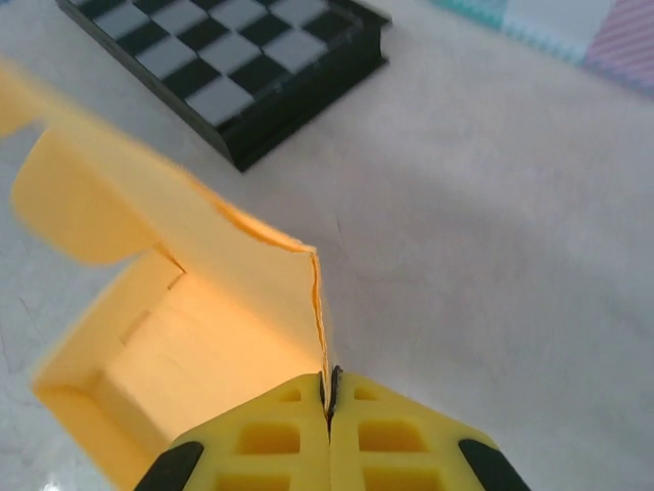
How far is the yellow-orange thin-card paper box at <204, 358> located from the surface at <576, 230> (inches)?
10.7 inches
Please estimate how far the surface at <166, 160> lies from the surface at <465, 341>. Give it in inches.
10.9 inches
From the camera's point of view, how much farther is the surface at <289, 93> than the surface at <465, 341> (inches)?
2.5 inches
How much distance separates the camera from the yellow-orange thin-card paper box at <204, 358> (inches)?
10.3 inches
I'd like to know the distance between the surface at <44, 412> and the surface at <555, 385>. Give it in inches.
12.5 inches
